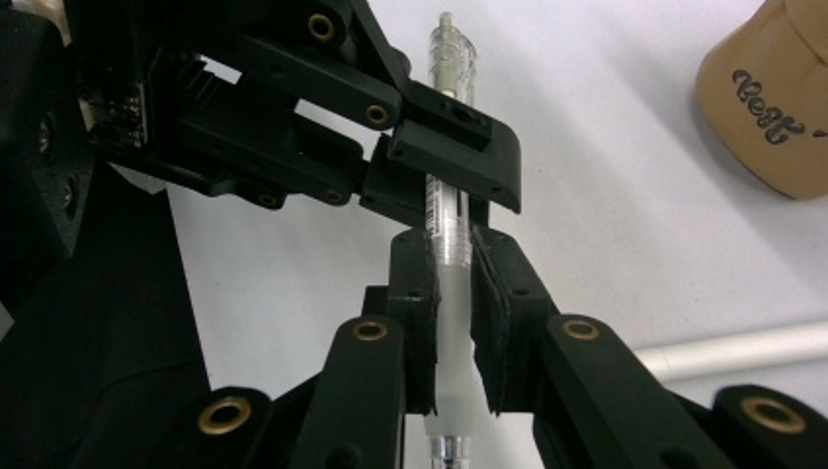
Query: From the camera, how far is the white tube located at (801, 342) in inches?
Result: It's about 5.9 inches away.
